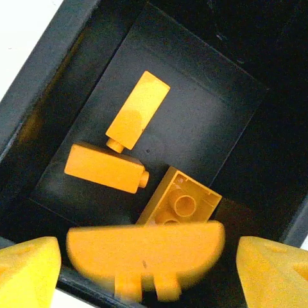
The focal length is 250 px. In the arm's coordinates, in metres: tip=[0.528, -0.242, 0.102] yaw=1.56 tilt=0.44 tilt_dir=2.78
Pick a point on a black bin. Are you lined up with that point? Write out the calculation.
Black bin: at (41, 90)
Going straight down, the gripper lands at: (129, 205)
Gap right in the picture ≈ -0.036 m
Gap up in the picture ≈ 0.057 m
Picture right, in the arm's axes = (cos(yaw), sin(yaw)) = (cos(1.56), sin(1.56)) = (0.011, 1.000)
Picture up, in the arm's axes = (-sin(yaw), cos(yaw)) = (-1.000, 0.011)
Move = gap right × picture right + gap up × picture up = -0.036 × (0.011, 1.000) + 0.057 × (-1.000, 0.011) = (-0.057, -0.035) m
Target = tip + move = (0.528, -0.242) + (-0.057, -0.035) = (0.471, -0.277) m
Distance to move = √((-0.057)² + (-0.035)²) = 0.067 m
Lined up (within 0.02 m)? 0.067 ≥ 0.02, so no
